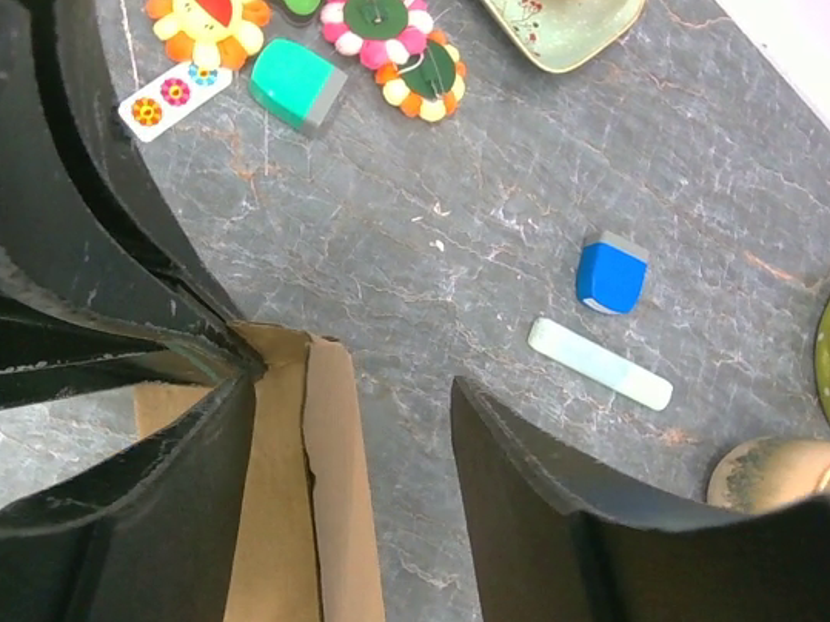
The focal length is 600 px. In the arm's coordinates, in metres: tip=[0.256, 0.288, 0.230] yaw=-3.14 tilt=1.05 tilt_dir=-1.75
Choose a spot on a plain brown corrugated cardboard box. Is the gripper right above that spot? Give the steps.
Plain brown corrugated cardboard box: at (325, 598)
Spot straight below the gripper: (346, 390)
Gap right in the image ≈ -0.004 m
Gap up in the image ≈ -0.050 m
Image right, in the arm's axes = (cos(yaw), sin(yaw)) = (cos(-3.14), sin(-3.14)) = (-1.000, -0.002)
Image up, in the arm's axes = (-sin(yaw), cos(yaw)) = (0.002, -1.000)
Move = gap right * image right + gap up * image up = -0.004 * (-1.000, -0.002) + (-0.050) * (0.002, -1.000) = (0.004, 0.050) m
New position = tip + move = (0.256, 0.288) + (0.004, 0.050) = (0.260, 0.338) m
Length of the move = sqrt(0.004^2 + 0.050^2) = 0.050 m
Lined up (within 0.02 m)? 0.050 >= 0.02, so no
